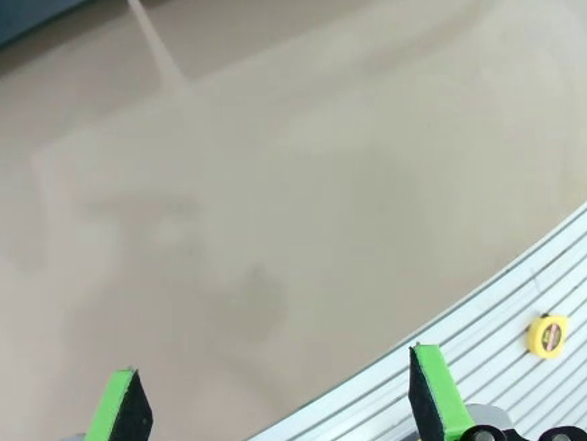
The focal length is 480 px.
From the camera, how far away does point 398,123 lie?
1.320 ft

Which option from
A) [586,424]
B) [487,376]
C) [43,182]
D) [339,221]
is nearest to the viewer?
[43,182]

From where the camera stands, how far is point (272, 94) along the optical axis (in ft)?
1.235

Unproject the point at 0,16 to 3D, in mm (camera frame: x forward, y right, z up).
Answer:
(265, -195, 139)

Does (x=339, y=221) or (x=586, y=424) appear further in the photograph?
(x=586, y=424)

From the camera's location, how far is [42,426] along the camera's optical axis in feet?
1.088

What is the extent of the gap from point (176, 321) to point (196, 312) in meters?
0.017

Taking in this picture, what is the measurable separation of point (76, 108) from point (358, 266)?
257 millimetres

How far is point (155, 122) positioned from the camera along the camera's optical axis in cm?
35.5

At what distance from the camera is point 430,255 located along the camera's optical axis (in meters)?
0.410

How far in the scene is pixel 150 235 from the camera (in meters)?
0.355

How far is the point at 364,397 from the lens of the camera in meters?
0.546

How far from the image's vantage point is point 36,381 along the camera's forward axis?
332 millimetres

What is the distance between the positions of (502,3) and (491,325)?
39.1 centimetres

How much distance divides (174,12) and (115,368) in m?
0.285

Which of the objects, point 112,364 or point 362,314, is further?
point 362,314

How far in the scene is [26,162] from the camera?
0.331m

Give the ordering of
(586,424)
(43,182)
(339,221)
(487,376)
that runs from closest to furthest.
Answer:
(43,182) → (339,221) → (487,376) → (586,424)

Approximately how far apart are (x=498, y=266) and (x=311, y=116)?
222 millimetres

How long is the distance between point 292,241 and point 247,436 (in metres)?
0.166

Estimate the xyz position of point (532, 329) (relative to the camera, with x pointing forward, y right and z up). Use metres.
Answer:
(0.590, 0.325, -0.144)

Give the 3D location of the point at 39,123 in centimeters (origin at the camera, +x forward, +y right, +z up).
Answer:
(33.3, -19.5, 7.6)

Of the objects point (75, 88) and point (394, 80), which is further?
point (394, 80)
